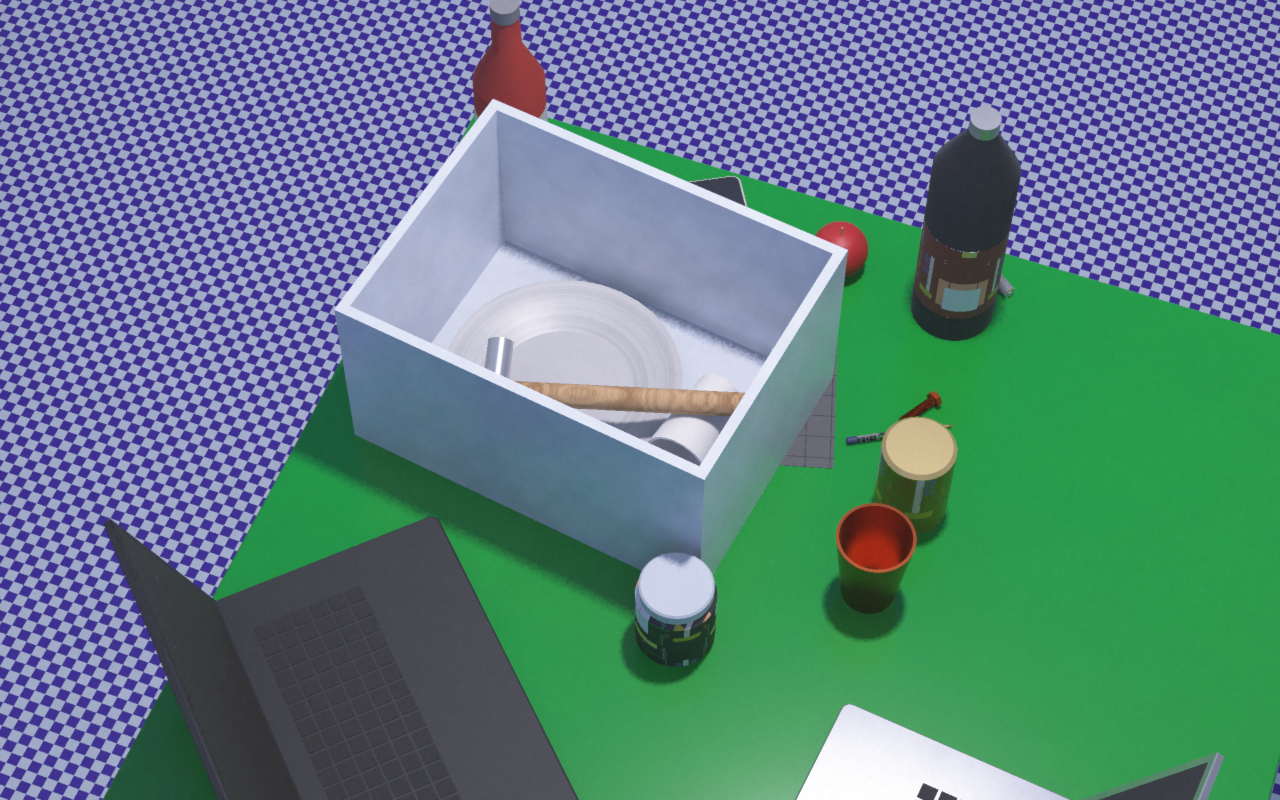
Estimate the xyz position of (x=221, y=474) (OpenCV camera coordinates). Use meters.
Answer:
(-0.595, 0.106, 3.610)

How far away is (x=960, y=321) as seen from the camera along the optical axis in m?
2.65

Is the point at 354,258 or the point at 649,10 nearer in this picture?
the point at 354,258

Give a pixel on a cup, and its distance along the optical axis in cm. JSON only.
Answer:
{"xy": [873, 555], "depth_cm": 250.7}

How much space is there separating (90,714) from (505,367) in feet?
3.65

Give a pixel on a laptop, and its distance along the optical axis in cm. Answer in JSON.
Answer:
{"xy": [347, 678], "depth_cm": 244.2}

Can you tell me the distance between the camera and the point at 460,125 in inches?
156.23

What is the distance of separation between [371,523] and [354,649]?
5.93 inches

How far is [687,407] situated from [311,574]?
40.8cm

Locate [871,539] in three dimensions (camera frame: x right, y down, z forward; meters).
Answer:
(0.227, 0.137, 2.488)

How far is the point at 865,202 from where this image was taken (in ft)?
12.75

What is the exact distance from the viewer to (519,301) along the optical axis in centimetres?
268.0

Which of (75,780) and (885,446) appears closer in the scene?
(885,446)

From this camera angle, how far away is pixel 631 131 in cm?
396.3

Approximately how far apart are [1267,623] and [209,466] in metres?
1.67

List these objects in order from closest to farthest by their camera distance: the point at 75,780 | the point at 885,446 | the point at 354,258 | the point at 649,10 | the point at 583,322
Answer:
the point at 885,446, the point at 583,322, the point at 75,780, the point at 354,258, the point at 649,10

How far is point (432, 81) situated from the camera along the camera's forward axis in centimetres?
401.8

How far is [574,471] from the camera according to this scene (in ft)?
7.99

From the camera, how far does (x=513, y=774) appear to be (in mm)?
2387
